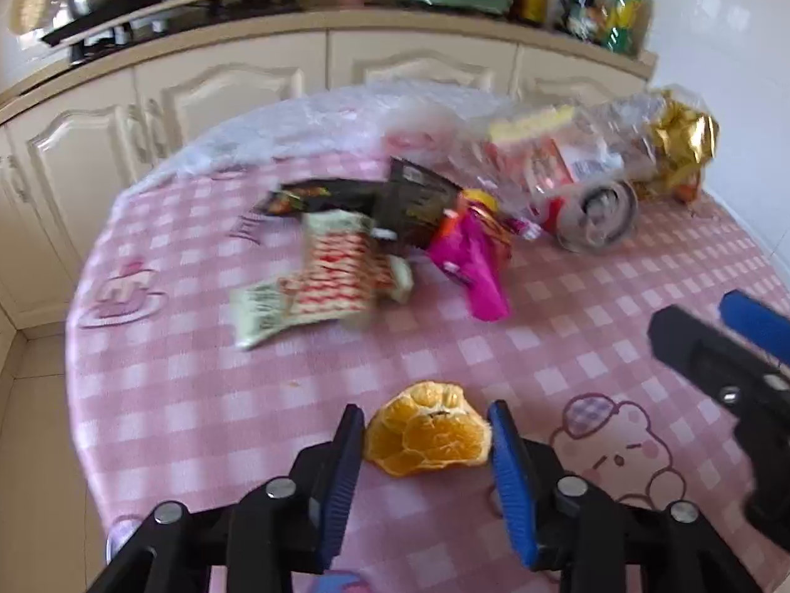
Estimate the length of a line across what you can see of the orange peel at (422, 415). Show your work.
Real span ≈ 3.0 cm
Endpoints: (418, 382), (431, 471)
Span in pixels = √((431 - 418)² + (471 - 382)²) = 90 px
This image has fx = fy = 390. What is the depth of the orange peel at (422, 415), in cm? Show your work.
Distance from the camera = focal length · real span / span in pixels = 390 · 3.0 / 90 = 13.0 cm
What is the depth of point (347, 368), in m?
0.15
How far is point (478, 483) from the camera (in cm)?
12.0
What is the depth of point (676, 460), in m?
0.13
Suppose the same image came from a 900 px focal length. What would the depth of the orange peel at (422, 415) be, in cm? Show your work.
Distance from the camera = focal length · real span / span in pixels = 900 · 3.0 / 90 = 30.0 cm
